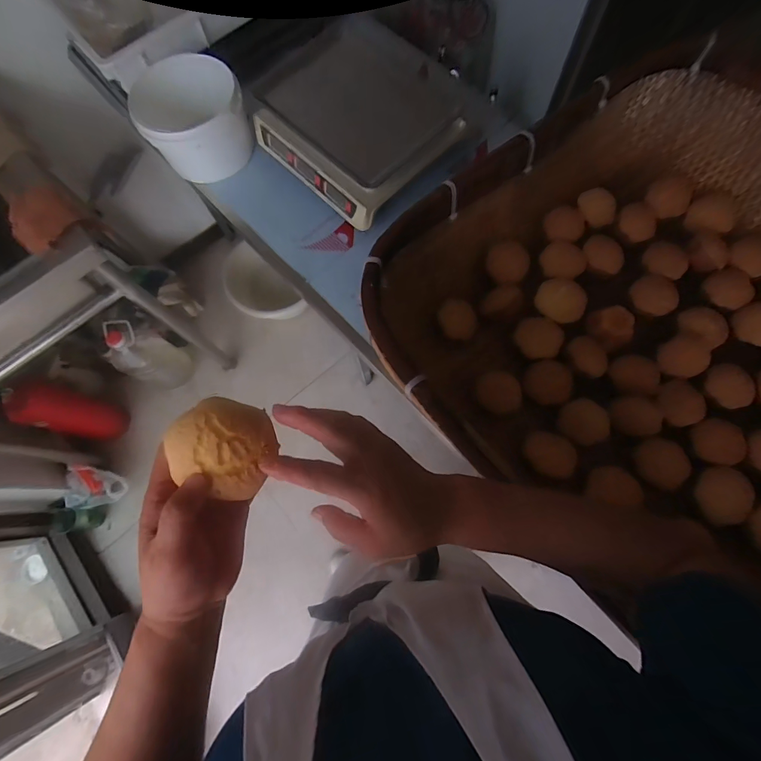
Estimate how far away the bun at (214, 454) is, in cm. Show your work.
Edges: (162, 446), (279, 446)
True size ≈ 8.5 cm
Size in the image = 279 − 162 = 117 px
Focal length ≈ 380 px
Distance from the camera = focal length × true size ÷ size in the image = 380 × 8.5 ÷ 117 = 27.6 cm
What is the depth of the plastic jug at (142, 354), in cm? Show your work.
Edges: (102, 329), (192, 374)
True size ≈ 34.8 cm
Size in the image = √((192 − 102)² + (374 − 329)²) = 101 px
Distance from the camera = focal length × true size ÷ size in the image = 380 × 34.8 ÷ 101 = 130.9 cm
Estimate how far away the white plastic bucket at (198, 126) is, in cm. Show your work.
Edges: (192, 53), (193, 182)
True size ≈ 24.4 cm
Size in the image = √((193 − 192)² + (182 − 53)²) = 129 px
Distance from the camera = focal length × true size ÷ size in the image = 380 × 24.4 ÷ 129 = 71.9 cm
